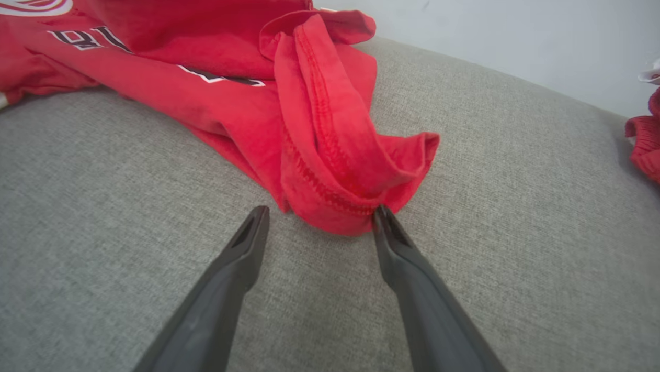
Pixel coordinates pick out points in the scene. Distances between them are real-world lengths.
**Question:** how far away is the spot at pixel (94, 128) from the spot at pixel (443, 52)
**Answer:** 41.6 cm.

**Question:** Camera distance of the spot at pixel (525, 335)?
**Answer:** 9.4 cm.

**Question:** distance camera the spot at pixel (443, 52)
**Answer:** 37.4 cm.

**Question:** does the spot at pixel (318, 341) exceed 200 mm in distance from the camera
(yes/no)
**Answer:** No.

